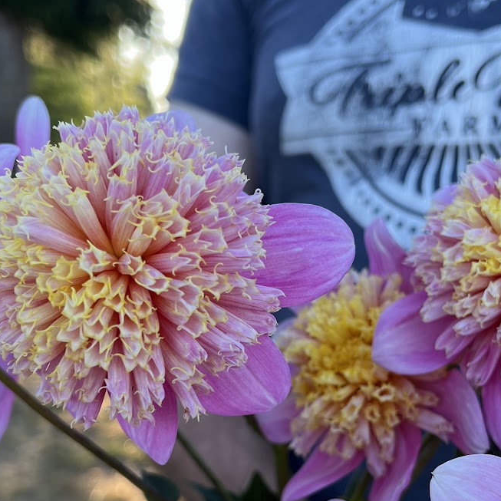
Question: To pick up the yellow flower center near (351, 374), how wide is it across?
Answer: Roughly 7.3 centimeters

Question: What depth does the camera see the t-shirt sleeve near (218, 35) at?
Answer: Roughly 85.9 centimeters

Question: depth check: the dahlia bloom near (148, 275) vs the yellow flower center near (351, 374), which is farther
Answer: The yellow flower center

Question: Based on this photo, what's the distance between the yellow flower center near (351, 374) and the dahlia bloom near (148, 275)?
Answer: Roughly 11.8 centimeters

